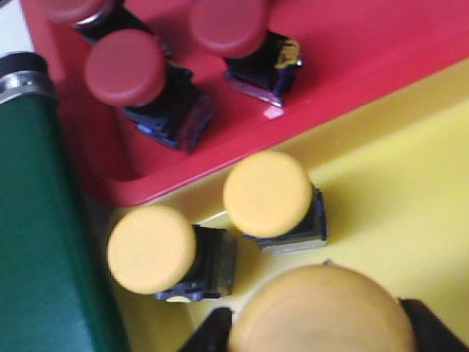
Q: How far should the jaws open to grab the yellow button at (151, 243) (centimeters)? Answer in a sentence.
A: Width-wise, the yellow button at (151, 243) comes in at 3.8cm.
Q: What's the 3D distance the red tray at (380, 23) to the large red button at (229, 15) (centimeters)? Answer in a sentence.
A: The large red button at (229, 15) lies at a distance from the red tray at (380, 23) of about 10.9cm.
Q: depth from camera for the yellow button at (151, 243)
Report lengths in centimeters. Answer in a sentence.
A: In this image, the depth of the yellow button at (151, 243) is roughly 22.2cm.
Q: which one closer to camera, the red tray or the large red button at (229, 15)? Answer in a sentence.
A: When the red tray and the large red button at (229, 15) are compared by distance to the camera, the closer is the large red button.
